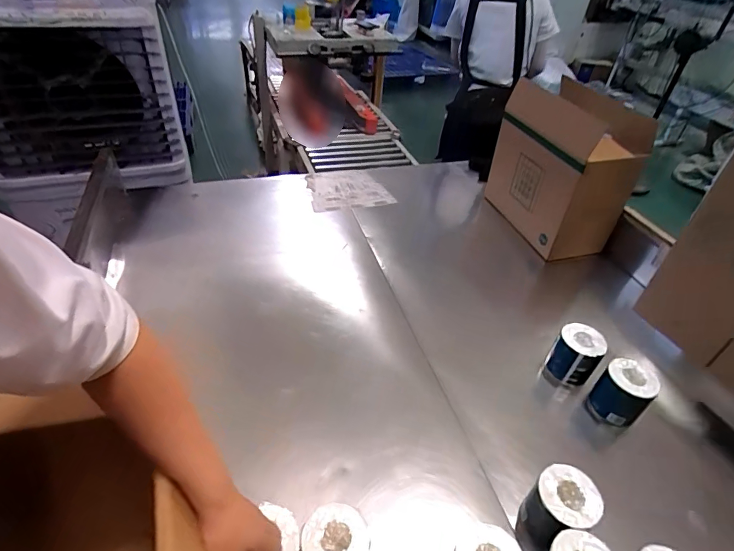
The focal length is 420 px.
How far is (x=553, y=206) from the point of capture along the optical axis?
48.51 inches

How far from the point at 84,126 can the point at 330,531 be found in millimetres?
1508

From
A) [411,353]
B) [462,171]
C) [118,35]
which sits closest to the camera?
[411,353]

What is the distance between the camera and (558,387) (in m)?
0.927

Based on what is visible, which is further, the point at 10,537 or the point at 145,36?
the point at 145,36

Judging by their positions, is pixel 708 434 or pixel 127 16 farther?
pixel 127 16

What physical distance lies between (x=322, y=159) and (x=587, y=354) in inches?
59.84

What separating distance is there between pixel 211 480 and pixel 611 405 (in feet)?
2.554

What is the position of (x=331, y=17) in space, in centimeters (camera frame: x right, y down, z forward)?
(-16.6, -119.7, 195.3)

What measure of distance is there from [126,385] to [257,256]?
0.931 meters

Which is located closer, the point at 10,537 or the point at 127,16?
the point at 10,537

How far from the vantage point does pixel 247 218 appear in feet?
4.446

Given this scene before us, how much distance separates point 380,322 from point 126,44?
1.178 meters

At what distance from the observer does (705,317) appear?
0.877 meters

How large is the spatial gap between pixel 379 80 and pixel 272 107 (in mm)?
689

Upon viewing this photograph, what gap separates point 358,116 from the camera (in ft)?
7.224

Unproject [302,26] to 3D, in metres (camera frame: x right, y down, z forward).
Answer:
(-0.293, -1.130, 1.907)

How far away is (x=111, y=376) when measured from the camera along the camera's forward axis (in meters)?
0.379

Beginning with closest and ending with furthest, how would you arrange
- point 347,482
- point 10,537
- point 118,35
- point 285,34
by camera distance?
point 10,537, point 347,482, point 118,35, point 285,34

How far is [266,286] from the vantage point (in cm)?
120.1

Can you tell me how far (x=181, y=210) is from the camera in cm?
137.8

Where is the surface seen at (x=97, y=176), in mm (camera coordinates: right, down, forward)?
(-793, -292, 1238)

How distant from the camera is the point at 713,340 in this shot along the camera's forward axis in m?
0.855
